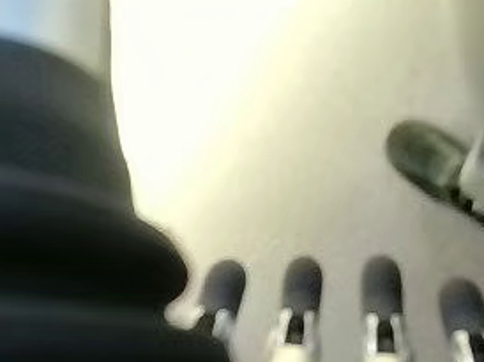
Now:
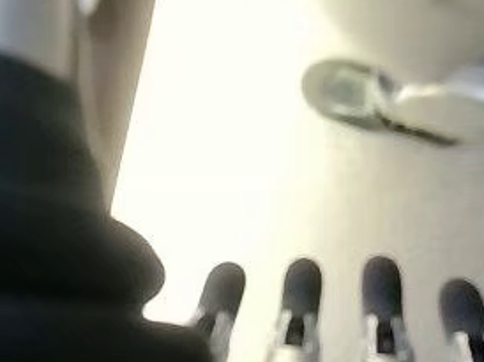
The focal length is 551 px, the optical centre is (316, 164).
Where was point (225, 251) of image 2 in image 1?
[144, 152]
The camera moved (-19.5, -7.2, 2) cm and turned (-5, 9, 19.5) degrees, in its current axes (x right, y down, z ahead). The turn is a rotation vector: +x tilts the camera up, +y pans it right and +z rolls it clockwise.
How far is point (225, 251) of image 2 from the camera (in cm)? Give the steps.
Match in image 1: (144, 152)
Lens distortion: small
With the camera's turn undone = (144, 152) rotated by (5, -9, -19.5) degrees = (43, 180)
Disparity in x = 43 − 225 = -182 px
Pixels from centre = 43 − 316 = -273 px
Depth = (focal length × move right − pixels from centre × move ahead) / disparity = (551 × (-19.5) − (-273) × 2) / (-182) = (-10744.5 − (-546)) / (-182) = -10198.5 / (-182) = 56.0 cm
